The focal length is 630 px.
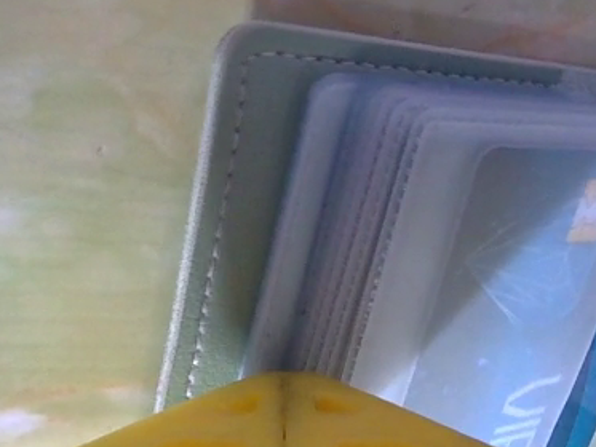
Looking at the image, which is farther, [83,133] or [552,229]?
[552,229]

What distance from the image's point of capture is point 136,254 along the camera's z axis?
0.086 m

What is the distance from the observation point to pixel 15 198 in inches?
2.96

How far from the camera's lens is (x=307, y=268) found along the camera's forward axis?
88 millimetres

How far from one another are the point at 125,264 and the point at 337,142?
0.033 m

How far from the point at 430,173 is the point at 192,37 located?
0.035m

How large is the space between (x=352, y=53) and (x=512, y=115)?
24 mm

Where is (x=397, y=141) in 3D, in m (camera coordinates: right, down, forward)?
(0.012, -0.010, 0.079)

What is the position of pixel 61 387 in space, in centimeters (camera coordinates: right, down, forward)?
(-3.4, 2.3, 9.0)

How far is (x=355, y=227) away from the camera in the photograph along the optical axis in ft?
0.276

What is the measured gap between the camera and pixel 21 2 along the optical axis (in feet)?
0.215

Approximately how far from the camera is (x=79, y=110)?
7.4 centimetres

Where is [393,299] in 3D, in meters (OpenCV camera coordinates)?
(0.013, 0.010, 0.089)

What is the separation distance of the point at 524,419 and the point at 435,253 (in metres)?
0.047

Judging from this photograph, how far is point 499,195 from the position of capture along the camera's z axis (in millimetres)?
89

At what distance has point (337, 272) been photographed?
3.41 inches

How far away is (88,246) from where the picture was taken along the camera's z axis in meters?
0.082

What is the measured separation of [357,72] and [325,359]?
4.1cm

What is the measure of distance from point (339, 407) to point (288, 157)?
0.033 m

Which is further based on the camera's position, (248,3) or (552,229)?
(552,229)
